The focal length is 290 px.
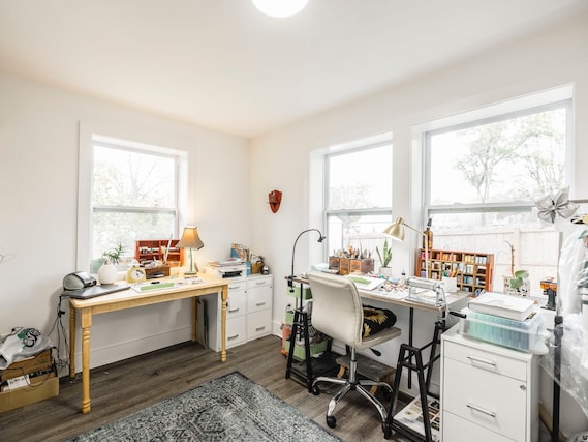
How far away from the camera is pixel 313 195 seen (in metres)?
3.25

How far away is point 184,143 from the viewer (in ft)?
10.8

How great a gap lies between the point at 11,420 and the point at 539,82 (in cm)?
414

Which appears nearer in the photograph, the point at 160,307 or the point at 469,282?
the point at 469,282

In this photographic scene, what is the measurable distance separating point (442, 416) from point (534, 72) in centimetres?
216

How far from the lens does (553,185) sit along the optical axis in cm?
199

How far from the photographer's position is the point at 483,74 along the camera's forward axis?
207cm

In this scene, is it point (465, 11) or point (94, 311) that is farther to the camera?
point (94, 311)

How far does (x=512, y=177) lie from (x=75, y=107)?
3670mm

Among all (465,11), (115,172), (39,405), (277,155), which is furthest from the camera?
(277,155)

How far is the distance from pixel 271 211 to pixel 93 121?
206 cm

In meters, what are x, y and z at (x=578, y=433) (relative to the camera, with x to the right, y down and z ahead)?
(1.50, 1.12, 1.57)

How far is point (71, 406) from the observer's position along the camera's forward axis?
6.90 ft

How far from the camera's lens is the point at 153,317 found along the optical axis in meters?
3.05

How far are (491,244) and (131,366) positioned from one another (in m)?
3.32

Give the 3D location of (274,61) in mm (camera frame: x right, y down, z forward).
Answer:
(-146, -1156, 2090)

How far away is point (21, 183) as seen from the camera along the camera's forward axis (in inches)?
90.6

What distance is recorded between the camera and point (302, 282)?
264 centimetres

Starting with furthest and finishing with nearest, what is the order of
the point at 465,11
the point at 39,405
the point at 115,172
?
the point at 115,172 > the point at 39,405 > the point at 465,11

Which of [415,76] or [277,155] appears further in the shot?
[277,155]

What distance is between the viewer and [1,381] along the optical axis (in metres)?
2.04

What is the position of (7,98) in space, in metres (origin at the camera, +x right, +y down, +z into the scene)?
(-2.30, -0.98, 2.24)

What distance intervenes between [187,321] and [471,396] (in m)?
2.82
